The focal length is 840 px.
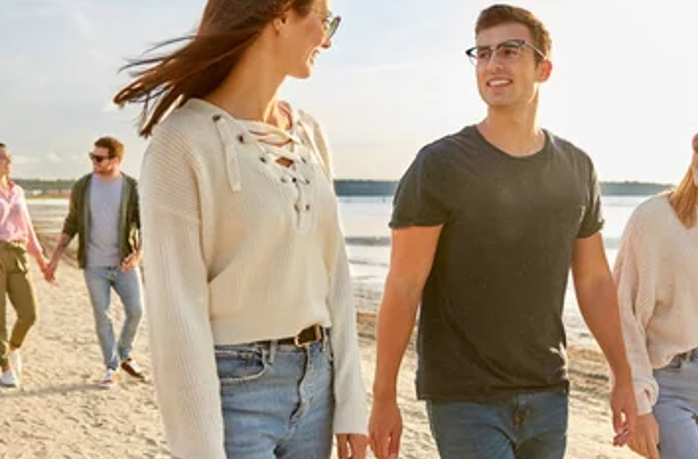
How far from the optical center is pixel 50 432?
737 centimetres

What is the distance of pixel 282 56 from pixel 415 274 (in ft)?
3.20

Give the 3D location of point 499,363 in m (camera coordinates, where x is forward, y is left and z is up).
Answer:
(2.86, -0.52, -0.46)

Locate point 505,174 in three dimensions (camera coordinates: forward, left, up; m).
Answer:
(2.92, -0.55, 0.19)

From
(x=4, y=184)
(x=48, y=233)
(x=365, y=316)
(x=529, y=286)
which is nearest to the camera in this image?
(x=529, y=286)

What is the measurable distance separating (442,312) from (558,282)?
1.49 feet

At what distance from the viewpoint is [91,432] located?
743 centimetres

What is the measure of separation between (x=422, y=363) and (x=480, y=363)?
222mm

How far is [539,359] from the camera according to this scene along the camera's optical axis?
9.52 ft

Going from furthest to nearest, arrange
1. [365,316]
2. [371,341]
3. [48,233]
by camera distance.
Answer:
[48,233] > [365,316] > [371,341]

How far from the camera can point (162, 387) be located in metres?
1.98

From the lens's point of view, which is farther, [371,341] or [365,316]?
[365,316]

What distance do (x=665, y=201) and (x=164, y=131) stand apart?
2.21m

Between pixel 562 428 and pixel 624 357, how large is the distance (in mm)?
404

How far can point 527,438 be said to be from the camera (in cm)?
289

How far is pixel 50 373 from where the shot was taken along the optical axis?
32.7 ft

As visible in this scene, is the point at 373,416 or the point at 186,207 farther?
the point at 373,416

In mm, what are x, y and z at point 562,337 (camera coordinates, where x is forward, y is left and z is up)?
(3012, -781, -397)

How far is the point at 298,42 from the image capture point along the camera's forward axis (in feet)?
7.38

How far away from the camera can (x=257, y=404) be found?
2097mm

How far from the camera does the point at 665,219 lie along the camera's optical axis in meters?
3.30

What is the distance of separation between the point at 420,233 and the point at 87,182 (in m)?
6.26

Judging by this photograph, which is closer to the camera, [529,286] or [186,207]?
[186,207]
